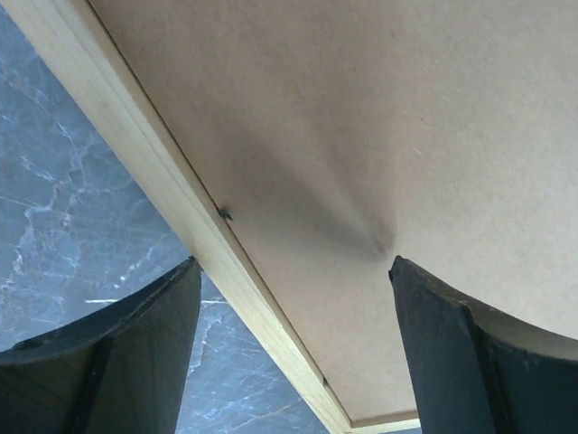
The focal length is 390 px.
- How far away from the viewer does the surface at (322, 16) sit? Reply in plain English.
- The camera sees the surface at (322, 16) at a depth of 0.104 meters.
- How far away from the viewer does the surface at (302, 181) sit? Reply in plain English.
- The camera sees the surface at (302, 181) at a depth of 0.139 meters.
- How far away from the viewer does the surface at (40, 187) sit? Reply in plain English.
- The camera sees the surface at (40, 187) at a depth of 0.145 meters.
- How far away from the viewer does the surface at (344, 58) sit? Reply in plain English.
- The camera sees the surface at (344, 58) at a depth of 0.110 meters.
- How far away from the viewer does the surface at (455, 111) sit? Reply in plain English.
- The camera sees the surface at (455, 111) at a depth of 0.119 meters.
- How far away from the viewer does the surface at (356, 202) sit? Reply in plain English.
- The camera sees the surface at (356, 202) at a depth of 0.144 meters.
